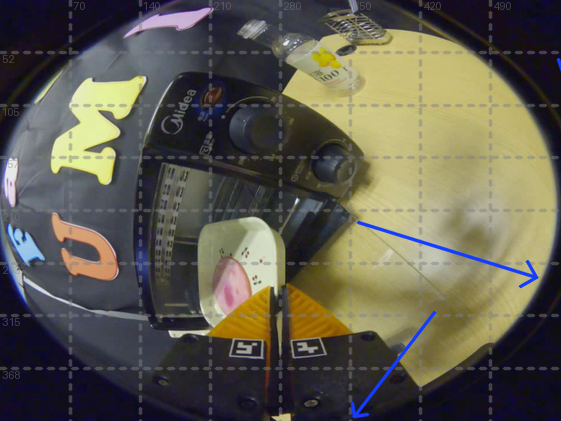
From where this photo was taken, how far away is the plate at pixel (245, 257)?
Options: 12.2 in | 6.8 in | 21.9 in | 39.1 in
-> 6.8 in
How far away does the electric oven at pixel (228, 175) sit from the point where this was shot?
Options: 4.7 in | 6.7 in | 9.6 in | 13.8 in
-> 4.7 in
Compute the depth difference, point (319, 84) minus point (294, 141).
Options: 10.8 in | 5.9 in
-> 5.9 in
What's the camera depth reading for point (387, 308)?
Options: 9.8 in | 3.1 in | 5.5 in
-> 5.5 in
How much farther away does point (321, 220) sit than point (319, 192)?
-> 1.1 in
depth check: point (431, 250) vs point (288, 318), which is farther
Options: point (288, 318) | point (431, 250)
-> point (431, 250)
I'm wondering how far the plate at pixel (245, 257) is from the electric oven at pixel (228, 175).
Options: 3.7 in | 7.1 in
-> 3.7 in
